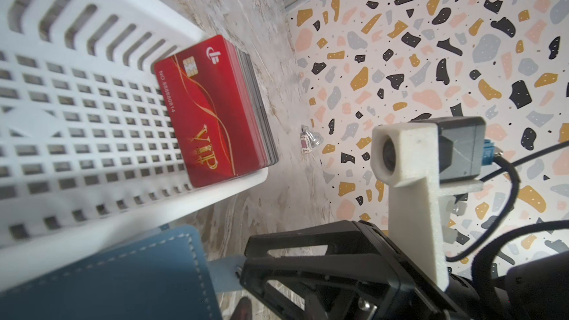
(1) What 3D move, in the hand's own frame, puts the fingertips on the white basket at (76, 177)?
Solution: Left by 9.4 cm, up by 4.4 cm, forward by 3.5 cm.
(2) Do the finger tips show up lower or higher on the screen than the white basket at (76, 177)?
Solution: Lower.
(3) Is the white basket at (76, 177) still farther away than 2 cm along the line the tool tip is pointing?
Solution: Yes.
